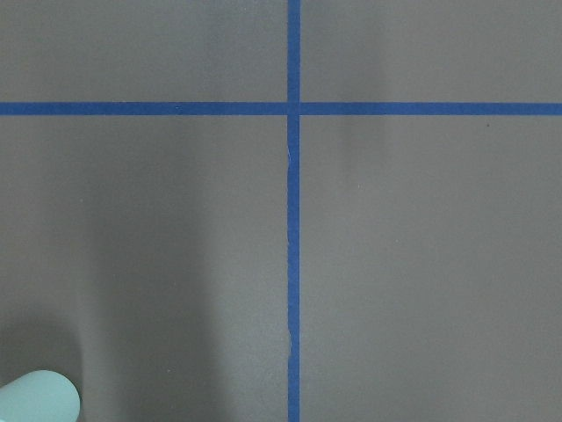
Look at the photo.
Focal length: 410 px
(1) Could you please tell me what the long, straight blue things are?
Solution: They are blue lines or strips marked across the grey surface.
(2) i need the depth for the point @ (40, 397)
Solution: 28.7 cm.
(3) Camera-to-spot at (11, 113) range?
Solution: 31.5 cm.
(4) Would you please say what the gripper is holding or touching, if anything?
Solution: Nothing that can be seen
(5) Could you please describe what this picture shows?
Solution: A plain grey surface is crossed by two blue lines that meet at a right angle, with a pale teal rounded object partly visible in the bottom-left corner.
